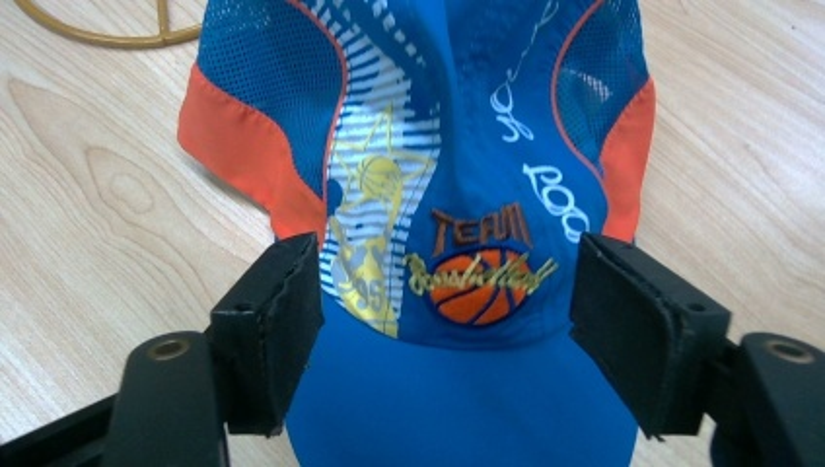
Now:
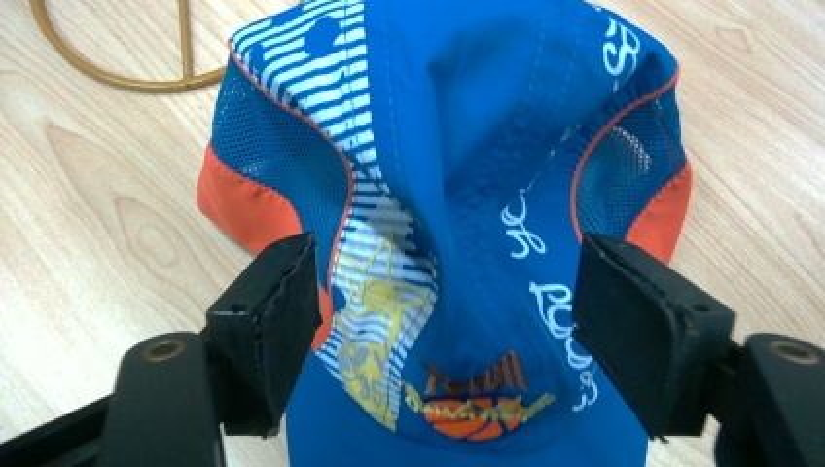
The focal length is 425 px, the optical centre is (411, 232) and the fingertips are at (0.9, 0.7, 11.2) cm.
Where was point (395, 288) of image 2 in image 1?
[395, 162]
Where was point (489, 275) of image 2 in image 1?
[485, 146]
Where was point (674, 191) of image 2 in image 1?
[640, 105]
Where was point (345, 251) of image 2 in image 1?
[341, 137]
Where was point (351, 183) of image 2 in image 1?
[345, 74]
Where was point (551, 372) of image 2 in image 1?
[553, 238]
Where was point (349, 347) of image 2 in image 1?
[345, 249]
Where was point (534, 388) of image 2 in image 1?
[538, 249]
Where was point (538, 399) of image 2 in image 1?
[542, 265]
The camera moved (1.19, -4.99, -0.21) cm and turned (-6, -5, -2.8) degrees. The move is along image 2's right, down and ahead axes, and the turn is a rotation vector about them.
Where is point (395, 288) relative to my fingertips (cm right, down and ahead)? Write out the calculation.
In image 1: (395, 162)
Lens distortion: small
Corrected for the turn = (395, 162) rotated by (6, 5, 2.8) degrees = (437, 115)
Shift in y = 115 - 288 = -173 px
Pixels from centre = 115 - 232 = -117 px
Depth = (focal length * move down - pixels from centre * move ahead) / shift = (425 * (-4.99) - (-117) * (-0.21)) / (-173) = (-2120.75 - 24.57) / (-173) = -2145.32 / (-173) = 12.4 cm
Right of the camera = (x - centre x) * depth / focal length = (395 - 411) * 12.4 / 425 = -0.5 cm
Down from the camera = (y - centre y) * depth / focal length = (288 - 232) * 12.4 / 425 = 1.6 cm
From the fingertips = (right, down, depth) - fingertips = (-0.5, 1.6, 12.4) - (0.9, 0.7, 11.2) = (-1.4, 0.9, 1.2) cm
Between the fingers? maybe
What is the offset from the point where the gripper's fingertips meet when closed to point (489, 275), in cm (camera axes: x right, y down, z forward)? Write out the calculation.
In image 1: (485, 146)
Lens distortion: small
Corrected for the turn = (485, 146) rotated by (6, 5, 2.8) degrees = (532, 101)
Shift in y = 101 - 275 = -174 px
Pixels from centre = 101 - 232 = -131 px
Depth = (focal length * move down - pixels from centre * move ahead) / shift = (425 * (-4.99) - (-131) * (-0.21)) / (-174) = (-2120.75 - 27.51) / (-174) = -2148.26 / (-174) = 12.3 cm
Right of the camera = (x - centre x) * depth / focal length = (489 - 411) * 12.3 / 425 = 2.3 cm
Down from the camera = (y - centre y) * depth / focal length = (275 - 232) * 12.3 / 425 = 1.2 cm
From the fingertips = (right, down, depth) - fingertips = (2.3, 1.2, 12.3) - (0.9, 0.7, 11.2) = (1.4, 0.5, 1.1) cm
Between the fingers? maybe
